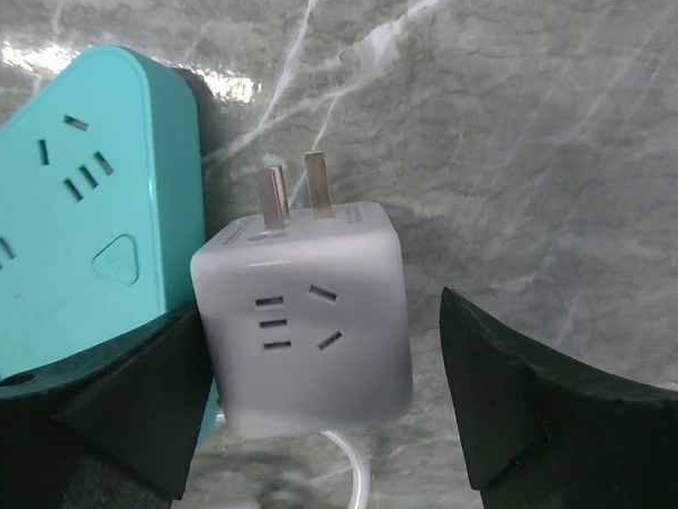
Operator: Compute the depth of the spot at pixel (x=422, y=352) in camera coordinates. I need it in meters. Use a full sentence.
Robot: From where the picture was taken, the spot at pixel (x=422, y=352) is about 0.183 meters away.
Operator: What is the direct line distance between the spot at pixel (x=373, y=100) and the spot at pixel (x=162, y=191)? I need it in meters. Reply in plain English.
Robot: Straight-line distance, the spot at pixel (x=373, y=100) to the spot at pixel (x=162, y=191): 0.078 meters.
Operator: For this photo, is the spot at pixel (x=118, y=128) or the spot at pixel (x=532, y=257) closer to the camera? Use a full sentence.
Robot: Of the spot at pixel (x=118, y=128) and the spot at pixel (x=532, y=257), the one in front from the camera's view is the spot at pixel (x=118, y=128).
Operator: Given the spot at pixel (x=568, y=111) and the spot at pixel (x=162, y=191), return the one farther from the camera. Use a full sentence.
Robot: Seen from the camera, of the spot at pixel (x=568, y=111) and the spot at pixel (x=162, y=191) the further one is the spot at pixel (x=568, y=111).
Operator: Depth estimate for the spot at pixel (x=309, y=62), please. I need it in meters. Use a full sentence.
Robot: From the viewpoint of this photo, the spot at pixel (x=309, y=62) is 0.152 meters away.
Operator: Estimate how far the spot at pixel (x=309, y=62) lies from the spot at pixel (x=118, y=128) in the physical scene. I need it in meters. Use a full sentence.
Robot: The direct distance between the spot at pixel (x=118, y=128) and the spot at pixel (x=309, y=62) works out to 0.067 meters.
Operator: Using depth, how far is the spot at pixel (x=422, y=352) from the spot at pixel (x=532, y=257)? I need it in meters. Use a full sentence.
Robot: Taking depth into account, the spot at pixel (x=422, y=352) and the spot at pixel (x=532, y=257) are 0.058 meters apart.
